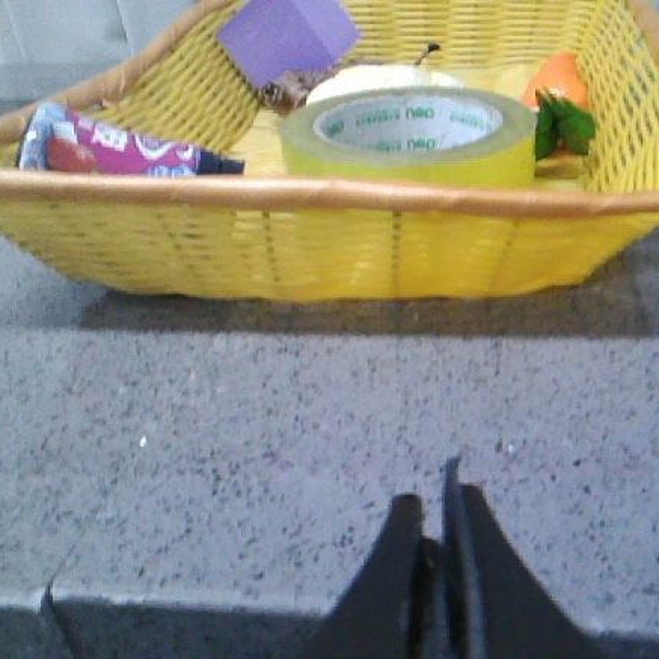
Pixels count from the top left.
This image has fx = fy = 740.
Which half of the photo should I crop off to keep the dark tube, left or right?
Answer:
right
Was the camera aimed too far left to have the dark tube centred?
Answer:
no
